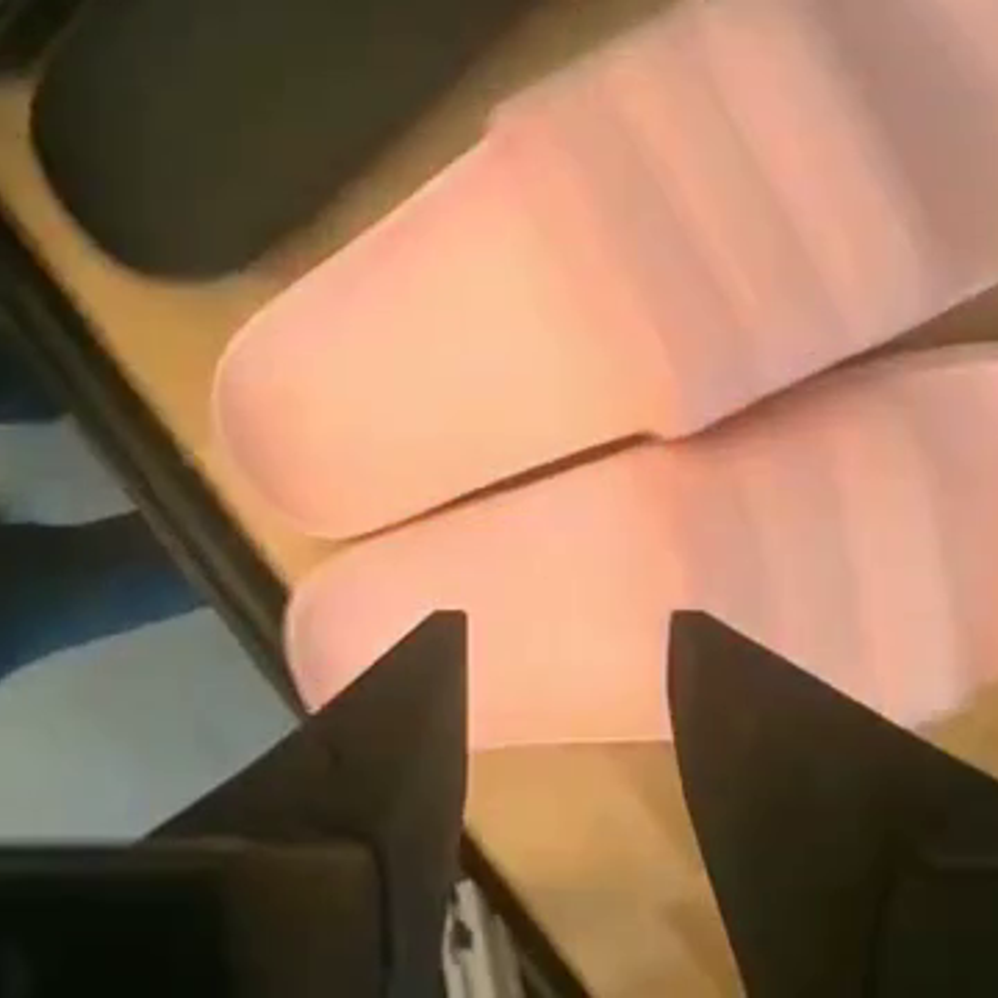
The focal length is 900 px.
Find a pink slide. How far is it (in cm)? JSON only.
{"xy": [802, 164], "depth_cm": 21.1}
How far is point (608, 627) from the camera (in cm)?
27.0
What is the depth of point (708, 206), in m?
0.22
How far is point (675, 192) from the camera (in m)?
0.22
